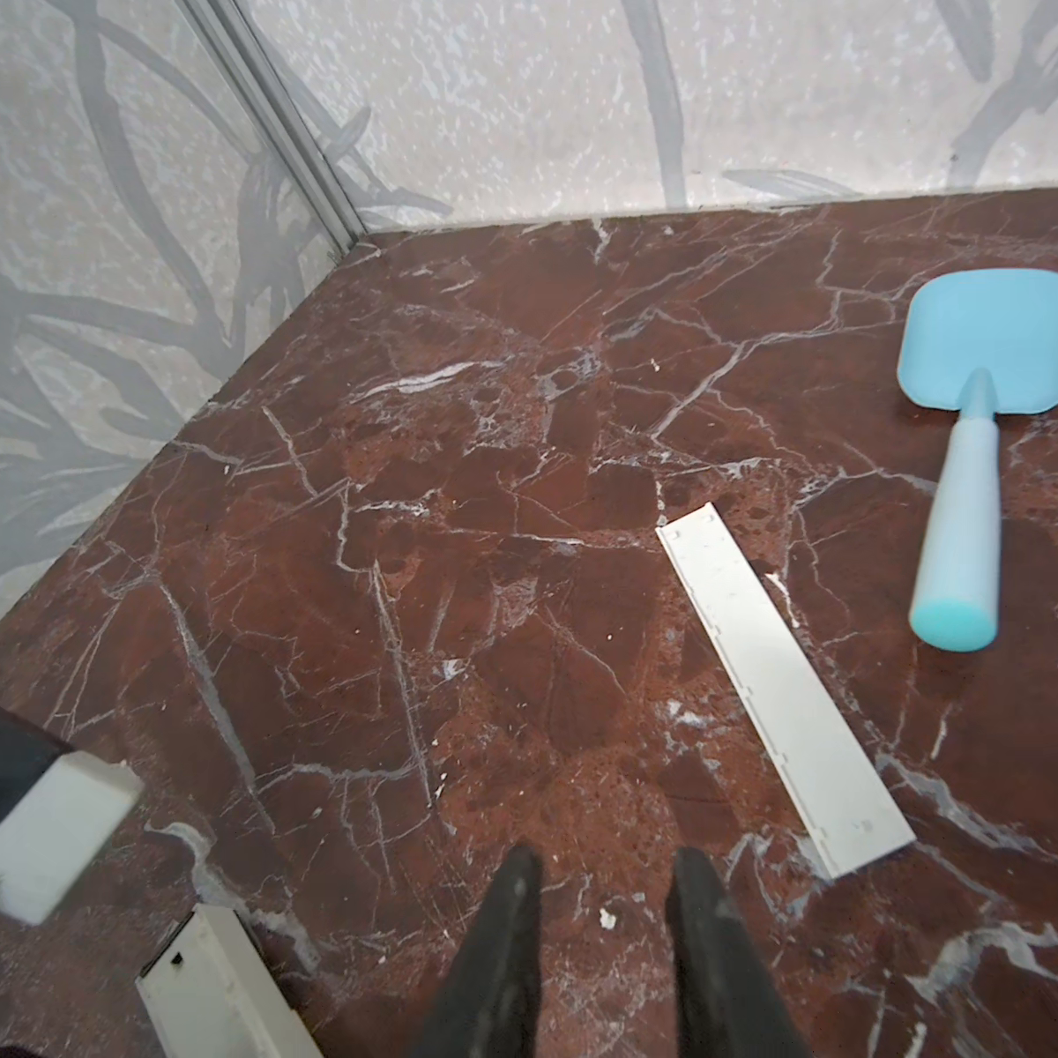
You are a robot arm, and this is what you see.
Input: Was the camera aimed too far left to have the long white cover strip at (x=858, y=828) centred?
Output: yes
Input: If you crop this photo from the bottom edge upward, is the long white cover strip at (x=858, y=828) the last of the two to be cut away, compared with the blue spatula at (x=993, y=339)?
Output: no
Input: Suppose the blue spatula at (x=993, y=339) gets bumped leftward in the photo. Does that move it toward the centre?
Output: yes
